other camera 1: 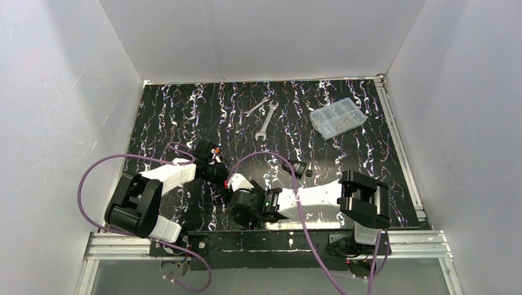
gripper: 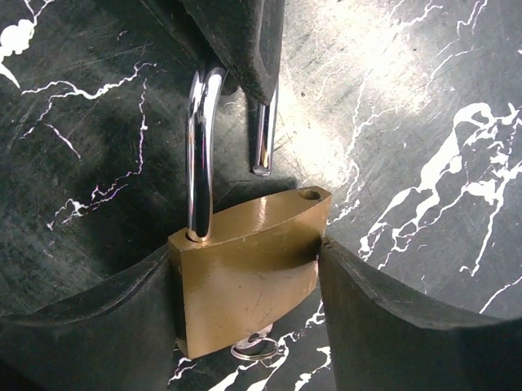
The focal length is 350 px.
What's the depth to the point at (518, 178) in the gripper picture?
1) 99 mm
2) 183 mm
2) 183 mm
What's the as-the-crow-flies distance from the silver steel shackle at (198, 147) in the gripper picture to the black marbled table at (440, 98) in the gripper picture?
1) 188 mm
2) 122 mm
2) 122 mm
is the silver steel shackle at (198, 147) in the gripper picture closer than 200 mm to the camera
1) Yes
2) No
1) Yes
